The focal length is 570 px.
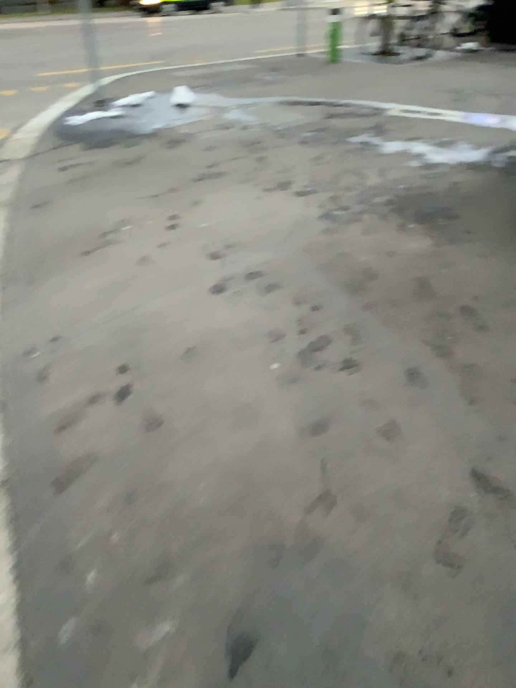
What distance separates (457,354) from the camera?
7.59 feet

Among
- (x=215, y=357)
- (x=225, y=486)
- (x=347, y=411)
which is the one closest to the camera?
(x=225, y=486)

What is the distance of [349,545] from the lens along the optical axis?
1.56m

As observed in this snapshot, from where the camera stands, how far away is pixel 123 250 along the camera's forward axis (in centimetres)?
323

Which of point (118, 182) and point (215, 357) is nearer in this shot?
point (215, 357)

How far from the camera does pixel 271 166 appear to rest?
4566mm

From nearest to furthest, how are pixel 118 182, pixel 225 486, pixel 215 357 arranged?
pixel 225 486, pixel 215 357, pixel 118 182

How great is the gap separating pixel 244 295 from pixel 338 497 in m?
1.28

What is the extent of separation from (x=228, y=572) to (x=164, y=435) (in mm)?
580

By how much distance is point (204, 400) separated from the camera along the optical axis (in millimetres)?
2094

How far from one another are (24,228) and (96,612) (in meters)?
2.74

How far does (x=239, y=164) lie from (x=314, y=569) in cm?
374

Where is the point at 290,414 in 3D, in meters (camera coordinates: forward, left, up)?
(2.03, -0.12, -0.28)

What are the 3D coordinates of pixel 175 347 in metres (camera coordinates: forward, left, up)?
(2.38, 0.35, -0.04)

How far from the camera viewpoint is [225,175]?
4.39 m

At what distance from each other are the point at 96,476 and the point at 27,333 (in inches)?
38.9

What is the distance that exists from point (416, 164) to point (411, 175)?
1.01 ft

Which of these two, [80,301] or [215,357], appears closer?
[215,357]

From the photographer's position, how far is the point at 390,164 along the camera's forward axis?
462 cm

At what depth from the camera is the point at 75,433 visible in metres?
1.96

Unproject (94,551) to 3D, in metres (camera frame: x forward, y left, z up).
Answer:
(1.56, 0.45, -0.59)

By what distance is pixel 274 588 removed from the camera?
1.46m

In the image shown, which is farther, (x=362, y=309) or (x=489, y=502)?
(x=362, y=309)
